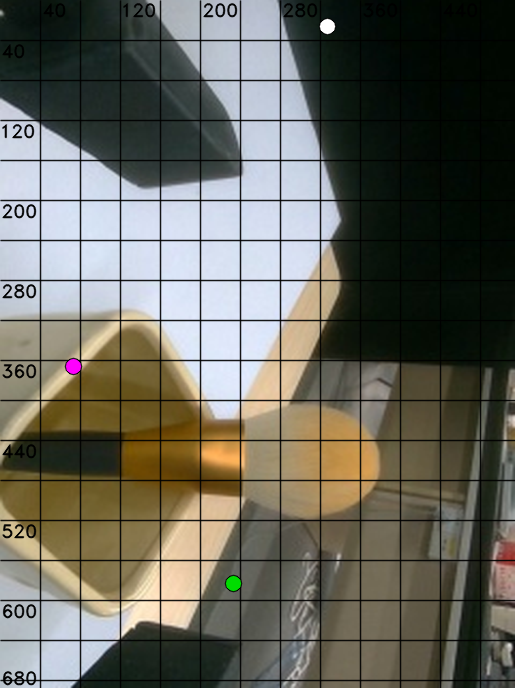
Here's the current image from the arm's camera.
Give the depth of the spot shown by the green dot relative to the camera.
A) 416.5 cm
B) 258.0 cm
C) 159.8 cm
C
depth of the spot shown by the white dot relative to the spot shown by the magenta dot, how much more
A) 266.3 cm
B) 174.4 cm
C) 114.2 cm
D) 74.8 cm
D
